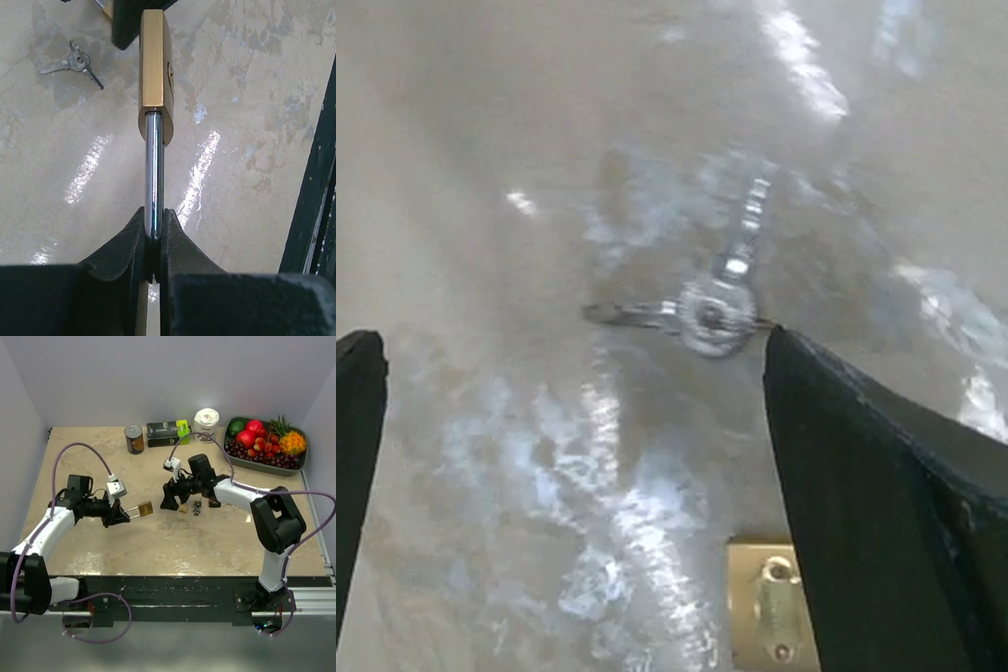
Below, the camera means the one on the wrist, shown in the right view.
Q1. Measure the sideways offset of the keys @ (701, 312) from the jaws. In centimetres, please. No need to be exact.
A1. 3 centimeters to the right

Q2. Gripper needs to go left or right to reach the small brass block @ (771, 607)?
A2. Right

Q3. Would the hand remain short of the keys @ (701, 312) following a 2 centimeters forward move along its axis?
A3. Yes

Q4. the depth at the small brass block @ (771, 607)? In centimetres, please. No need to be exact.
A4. Around 19 centimeters

